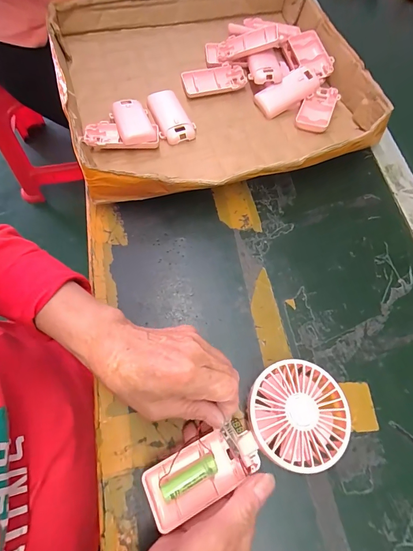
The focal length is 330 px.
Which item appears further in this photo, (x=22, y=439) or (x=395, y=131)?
(x=395, y=131)

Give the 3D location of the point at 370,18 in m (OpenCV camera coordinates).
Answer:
(0.321, -0.504, 0.602)

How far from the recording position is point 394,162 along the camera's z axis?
44.5 cm

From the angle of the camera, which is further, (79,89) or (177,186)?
(79,89)

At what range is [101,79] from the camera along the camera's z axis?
18.57 inches

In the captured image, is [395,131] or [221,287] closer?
[221,287]

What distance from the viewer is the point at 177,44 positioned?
0.513 meters

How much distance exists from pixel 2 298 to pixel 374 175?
1.510ft

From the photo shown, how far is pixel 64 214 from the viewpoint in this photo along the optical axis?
1212 millimetres

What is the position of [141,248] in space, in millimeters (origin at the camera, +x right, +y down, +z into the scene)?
(-78, -33, 391)

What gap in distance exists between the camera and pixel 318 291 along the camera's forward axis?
0.382 metres

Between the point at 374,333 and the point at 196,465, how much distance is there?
0.750 feet

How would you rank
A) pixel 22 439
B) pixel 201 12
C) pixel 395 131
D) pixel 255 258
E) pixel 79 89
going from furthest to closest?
pixel 395 131, pixel 201 12, pixel 79 89, pixel 255 258, pixel 22 439

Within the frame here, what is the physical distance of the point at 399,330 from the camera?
0.368 m

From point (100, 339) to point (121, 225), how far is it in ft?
0.559

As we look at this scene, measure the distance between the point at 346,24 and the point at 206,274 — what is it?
61.6cm

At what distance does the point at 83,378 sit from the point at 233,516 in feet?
0.698

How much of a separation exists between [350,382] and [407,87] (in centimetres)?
61.6

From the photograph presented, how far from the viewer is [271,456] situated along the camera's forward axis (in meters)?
0.280

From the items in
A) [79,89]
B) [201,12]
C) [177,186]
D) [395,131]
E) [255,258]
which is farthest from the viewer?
[395,131]

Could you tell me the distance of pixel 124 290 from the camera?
37.2 centimetres

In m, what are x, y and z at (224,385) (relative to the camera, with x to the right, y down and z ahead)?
(0.014, 0.083, 0.259)

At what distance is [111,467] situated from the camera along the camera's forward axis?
0.311 metres
